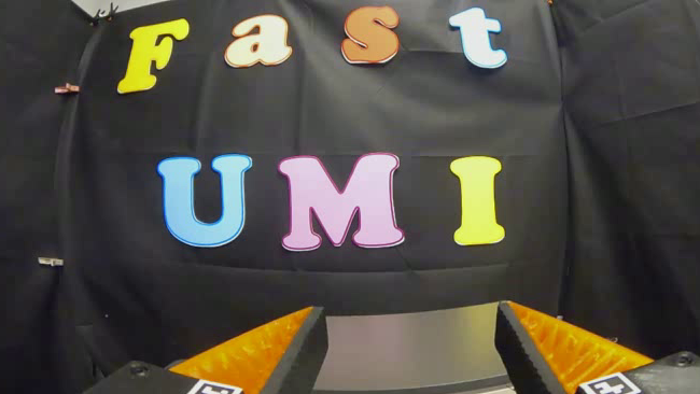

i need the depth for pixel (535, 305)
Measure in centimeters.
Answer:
99.7 centimetres
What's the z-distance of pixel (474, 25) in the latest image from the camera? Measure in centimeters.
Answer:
106.2 centimetres
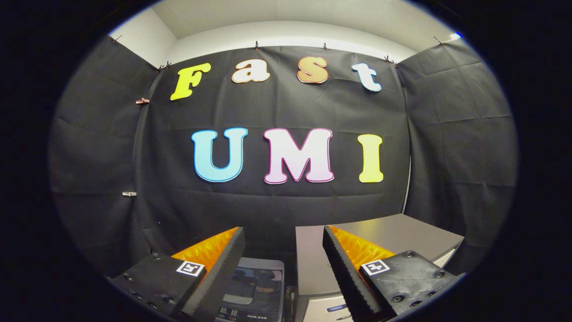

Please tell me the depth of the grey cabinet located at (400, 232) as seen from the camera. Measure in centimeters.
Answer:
29.6 centimetres
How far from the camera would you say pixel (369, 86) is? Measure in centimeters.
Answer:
86.8 centimetres
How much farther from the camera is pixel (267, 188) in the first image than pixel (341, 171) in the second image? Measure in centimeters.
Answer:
21.8 centimetres
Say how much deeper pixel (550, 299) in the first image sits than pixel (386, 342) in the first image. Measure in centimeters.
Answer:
50.7 centimetres
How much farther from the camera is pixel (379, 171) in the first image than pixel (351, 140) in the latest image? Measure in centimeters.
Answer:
20.0 centimetres
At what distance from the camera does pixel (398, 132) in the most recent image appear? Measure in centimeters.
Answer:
84.1 centimetres
